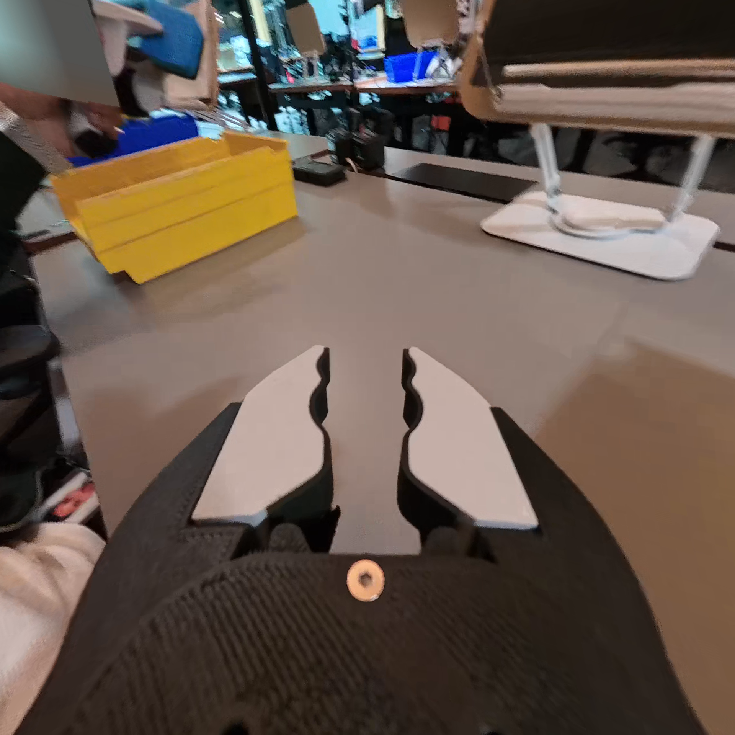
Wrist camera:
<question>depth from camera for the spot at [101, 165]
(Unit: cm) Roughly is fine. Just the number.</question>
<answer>46</answer>
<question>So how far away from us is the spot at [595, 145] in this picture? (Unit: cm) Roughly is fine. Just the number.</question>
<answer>264</answer>
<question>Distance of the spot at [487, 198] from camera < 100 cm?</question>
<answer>yes</answer>
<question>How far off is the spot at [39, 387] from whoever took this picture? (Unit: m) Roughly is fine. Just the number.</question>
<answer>1.22</answer>
